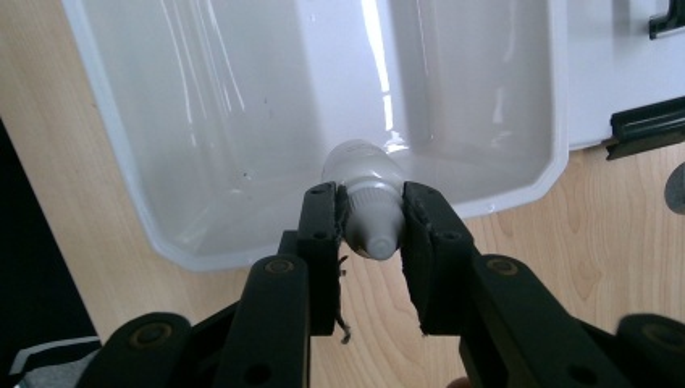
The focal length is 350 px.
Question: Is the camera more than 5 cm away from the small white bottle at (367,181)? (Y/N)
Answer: Y

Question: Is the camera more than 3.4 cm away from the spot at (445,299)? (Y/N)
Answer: Y

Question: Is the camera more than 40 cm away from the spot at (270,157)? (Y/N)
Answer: N

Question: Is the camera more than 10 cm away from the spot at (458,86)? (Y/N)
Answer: Y

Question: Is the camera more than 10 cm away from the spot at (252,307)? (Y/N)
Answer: N

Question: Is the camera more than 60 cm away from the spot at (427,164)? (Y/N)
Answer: N

